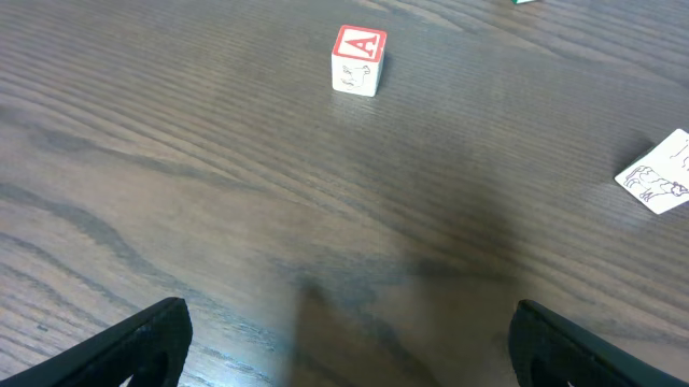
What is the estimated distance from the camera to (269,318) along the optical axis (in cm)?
17.4

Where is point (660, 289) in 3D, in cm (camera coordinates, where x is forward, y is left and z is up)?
(18.4, -16.7, -5.1)

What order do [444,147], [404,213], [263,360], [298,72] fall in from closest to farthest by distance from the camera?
[263,360], [404,213], [444,147], [298,72]

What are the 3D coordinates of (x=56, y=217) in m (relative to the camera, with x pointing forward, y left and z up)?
(0.196, 0.165, -0.013)

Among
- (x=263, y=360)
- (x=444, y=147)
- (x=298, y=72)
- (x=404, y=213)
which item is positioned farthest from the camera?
(x=298, y=72)

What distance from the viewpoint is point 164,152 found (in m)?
0.217

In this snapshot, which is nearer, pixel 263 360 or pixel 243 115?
pixel 263 360

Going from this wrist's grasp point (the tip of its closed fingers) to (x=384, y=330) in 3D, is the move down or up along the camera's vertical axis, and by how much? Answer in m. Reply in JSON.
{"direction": "down", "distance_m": 0.034}

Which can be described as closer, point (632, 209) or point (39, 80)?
point (632, 209)

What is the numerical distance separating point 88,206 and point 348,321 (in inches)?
6.36

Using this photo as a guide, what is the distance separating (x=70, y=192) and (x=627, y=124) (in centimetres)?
35.7

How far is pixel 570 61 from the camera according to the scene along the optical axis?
0.851 ft

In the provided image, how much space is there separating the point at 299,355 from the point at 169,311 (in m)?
0.097

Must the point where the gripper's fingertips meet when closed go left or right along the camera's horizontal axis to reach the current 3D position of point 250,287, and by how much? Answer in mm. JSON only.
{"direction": "left", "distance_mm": 49}

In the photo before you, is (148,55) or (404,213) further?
(148,55)

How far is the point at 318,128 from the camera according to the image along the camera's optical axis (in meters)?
0.227

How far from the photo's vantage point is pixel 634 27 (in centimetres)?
27.8

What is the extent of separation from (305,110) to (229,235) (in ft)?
0.316

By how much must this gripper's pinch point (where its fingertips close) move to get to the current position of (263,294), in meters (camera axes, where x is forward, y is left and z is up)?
(0.084, 0.042, -0.018)

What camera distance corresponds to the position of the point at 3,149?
0.705ft

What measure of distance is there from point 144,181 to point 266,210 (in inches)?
3.02

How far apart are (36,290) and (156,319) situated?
153 millimetres

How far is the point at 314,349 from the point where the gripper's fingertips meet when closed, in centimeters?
8.5

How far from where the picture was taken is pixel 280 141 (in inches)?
8.74

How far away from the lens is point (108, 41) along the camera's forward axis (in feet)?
0.853

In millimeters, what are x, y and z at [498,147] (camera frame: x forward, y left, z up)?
(223, -97, 30)

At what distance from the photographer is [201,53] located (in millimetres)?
256
